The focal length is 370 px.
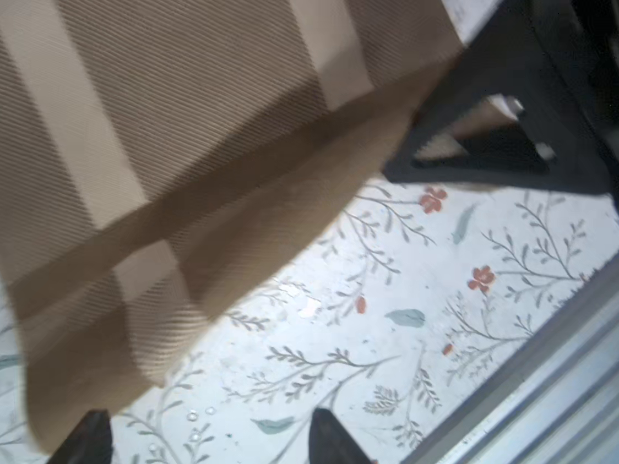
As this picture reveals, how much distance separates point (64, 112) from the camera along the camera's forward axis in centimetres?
17.4

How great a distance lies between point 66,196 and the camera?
0.584ft

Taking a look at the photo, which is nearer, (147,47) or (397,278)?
(147,47)

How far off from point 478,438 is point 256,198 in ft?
0.754

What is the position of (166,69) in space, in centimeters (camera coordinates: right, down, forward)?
(-8.0, -8.5, 19.1)

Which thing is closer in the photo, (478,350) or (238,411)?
(238,411)

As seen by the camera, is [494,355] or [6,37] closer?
[6,37]

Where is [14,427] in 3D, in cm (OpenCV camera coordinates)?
(-16.7, 10.6, 18.0)

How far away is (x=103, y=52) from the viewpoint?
17.7 centimetres

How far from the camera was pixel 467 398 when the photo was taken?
0.952 feet

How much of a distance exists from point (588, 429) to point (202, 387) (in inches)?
11.32

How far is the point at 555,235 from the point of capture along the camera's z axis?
29.9 centimetres

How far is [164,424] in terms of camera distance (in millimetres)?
211

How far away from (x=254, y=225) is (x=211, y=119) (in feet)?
0.208

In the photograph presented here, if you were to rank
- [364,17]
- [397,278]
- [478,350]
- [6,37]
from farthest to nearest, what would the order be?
[478,350]
[397,278]
[364,17]
[6,37]

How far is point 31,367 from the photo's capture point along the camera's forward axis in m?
0.175

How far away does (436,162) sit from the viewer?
0.606ft

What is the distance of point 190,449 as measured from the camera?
0.718 feet

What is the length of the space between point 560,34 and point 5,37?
23.9 cm

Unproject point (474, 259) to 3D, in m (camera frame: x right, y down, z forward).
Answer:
(0.102, 0.016, 0.276)

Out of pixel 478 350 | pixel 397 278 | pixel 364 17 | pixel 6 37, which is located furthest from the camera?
pixel 478 350

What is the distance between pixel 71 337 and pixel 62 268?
36 mm

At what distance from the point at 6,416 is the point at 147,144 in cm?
16.6
